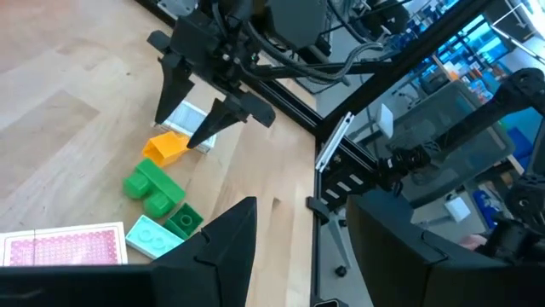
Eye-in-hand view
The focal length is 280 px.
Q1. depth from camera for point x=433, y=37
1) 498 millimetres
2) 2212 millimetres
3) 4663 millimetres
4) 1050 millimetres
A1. 1)

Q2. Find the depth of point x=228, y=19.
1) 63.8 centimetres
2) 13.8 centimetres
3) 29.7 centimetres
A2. 3)

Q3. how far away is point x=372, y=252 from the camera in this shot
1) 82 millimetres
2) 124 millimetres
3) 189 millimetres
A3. 1)

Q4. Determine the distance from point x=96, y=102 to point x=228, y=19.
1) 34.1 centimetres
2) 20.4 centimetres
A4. 2)

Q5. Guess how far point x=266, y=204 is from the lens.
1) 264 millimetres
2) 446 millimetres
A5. 2)

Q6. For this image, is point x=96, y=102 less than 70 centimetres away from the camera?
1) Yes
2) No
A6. 1)

